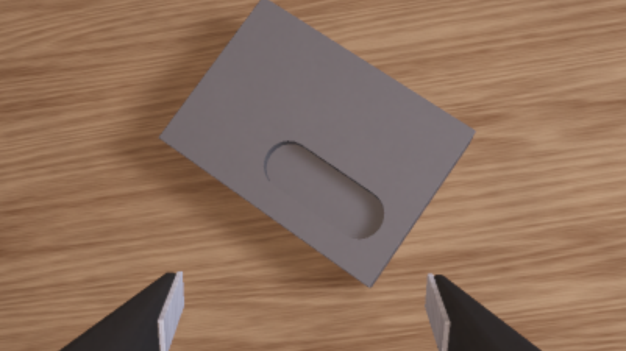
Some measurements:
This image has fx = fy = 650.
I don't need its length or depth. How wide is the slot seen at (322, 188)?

0.03 metres.

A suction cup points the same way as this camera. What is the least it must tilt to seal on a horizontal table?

12°.

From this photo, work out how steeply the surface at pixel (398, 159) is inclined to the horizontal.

0°.

